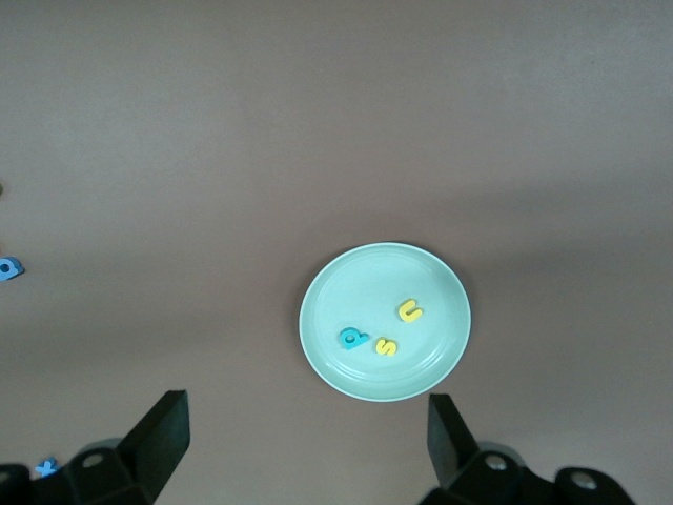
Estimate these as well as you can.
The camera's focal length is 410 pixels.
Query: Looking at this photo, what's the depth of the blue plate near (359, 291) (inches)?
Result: Around 18.9 inches
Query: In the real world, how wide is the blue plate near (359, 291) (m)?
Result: Around 0.196 meters
